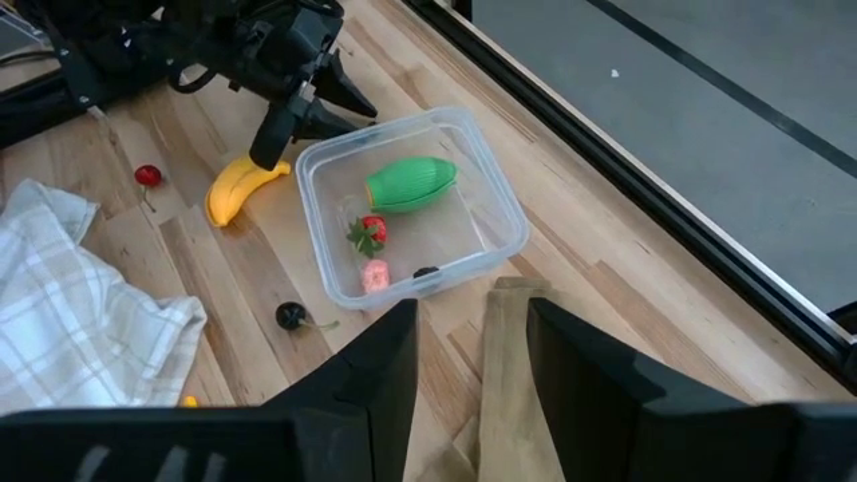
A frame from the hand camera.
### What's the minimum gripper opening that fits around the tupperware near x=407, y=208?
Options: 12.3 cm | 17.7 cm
17.7 cm

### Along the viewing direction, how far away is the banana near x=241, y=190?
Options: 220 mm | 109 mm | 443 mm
443 mm

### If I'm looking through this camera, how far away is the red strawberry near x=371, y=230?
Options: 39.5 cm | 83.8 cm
39.5 cm

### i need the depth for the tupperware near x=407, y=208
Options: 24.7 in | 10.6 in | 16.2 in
16.2 in

